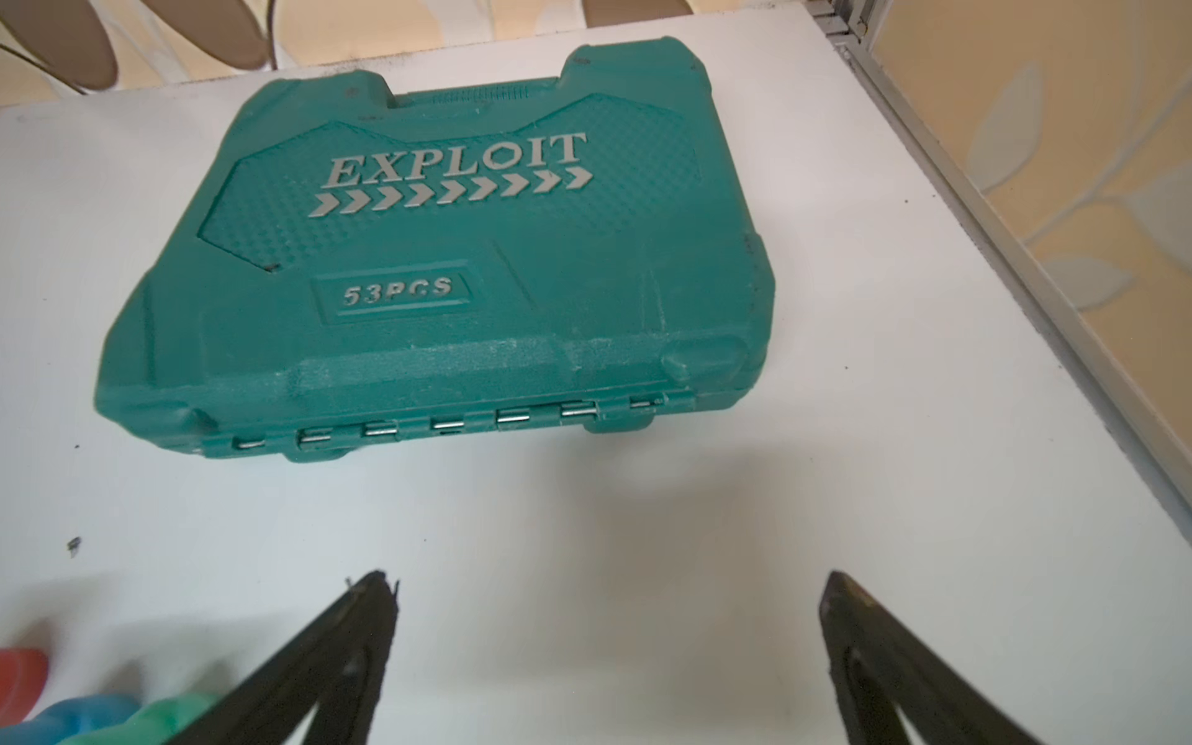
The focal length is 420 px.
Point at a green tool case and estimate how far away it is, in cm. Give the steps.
Pixel: (486, 257)
Edges: (137, 286), (751, 223)
Size in pixels = sqrt((751 - 137)**2 + (286 - 223)**2) = 617 px
Actual size ~ 24.6 cm
Depth = focal length * actual size / size in pixels = 420 * 24.6 / 617 = 16.7 cm
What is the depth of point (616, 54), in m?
0.23
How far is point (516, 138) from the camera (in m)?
0.20
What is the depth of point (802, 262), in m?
0.22
